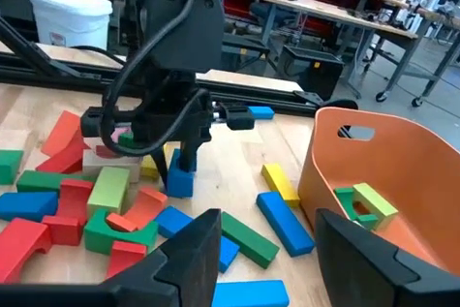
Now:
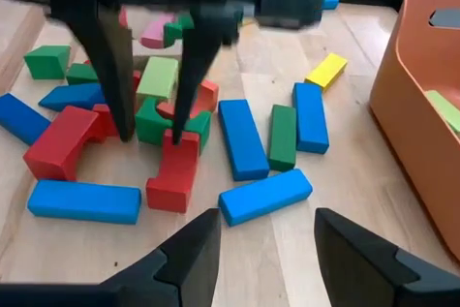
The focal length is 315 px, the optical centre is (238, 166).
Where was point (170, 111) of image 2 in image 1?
[120, 223]
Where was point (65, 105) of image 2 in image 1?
[13, 216]
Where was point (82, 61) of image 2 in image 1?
[35, 167]
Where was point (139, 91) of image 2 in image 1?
[90, 202]
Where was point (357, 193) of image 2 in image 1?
[293, 296]
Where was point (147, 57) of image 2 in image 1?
[100, 167]
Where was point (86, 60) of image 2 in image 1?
[39, 165]
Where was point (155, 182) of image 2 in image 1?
hidden
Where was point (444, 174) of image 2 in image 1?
hidden
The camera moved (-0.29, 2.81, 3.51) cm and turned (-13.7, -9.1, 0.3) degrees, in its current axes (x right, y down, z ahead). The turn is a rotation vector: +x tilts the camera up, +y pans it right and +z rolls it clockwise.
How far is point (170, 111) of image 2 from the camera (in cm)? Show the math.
In image 1: (120, 223)
Lens distortion: small
With the camera's turn undone = (120, 223) rotated by (13.7, 9.1, -0.3) degrees = (176, 147)
Shift in y = 147 - 111 = 36 px
Pixels from centre = 147 - 166 = -19 px
Depth = (focal length * move down - pixels from centre * move ahead) / shift = (315 * 2.81 - (-19) * 3.51) / 36 = (885.15 - (-66.69)) / 36 = 951.84 / 36 = 26.4 cm
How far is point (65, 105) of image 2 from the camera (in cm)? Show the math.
In image 1: (13, 216)
Lens distortion: small
With the camera's turn undone = (13, 216) rotated by (13.7, 9.1, -0.3) degrees = (83, 140)
Shift in y = 140 - 105 = 35 px
Pixels from centre = 140 - 166 = -26 px
Depth = (focal length * move down - pixels from centre * move ahead) / shift = (315 * 2.81 - (-26) * 3.51) / 35 = (885.15 - (-91.26)) / 35 = 976.41 / 35 = 27.9 cm
